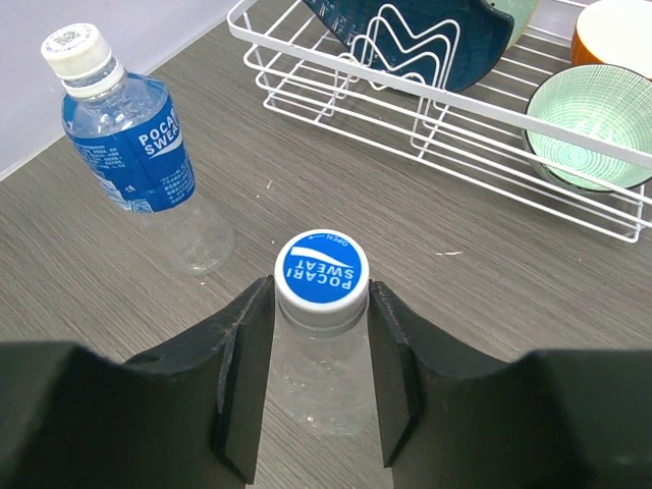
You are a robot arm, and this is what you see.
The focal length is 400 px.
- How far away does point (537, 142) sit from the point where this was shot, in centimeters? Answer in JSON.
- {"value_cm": 32.3}
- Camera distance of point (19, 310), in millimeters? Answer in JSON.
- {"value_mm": 352}
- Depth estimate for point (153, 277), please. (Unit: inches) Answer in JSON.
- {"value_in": 14.1}
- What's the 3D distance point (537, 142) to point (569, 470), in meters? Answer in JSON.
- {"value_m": 0.340}
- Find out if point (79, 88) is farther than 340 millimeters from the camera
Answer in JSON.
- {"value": false}
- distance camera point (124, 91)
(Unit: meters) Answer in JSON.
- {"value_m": 0.213}
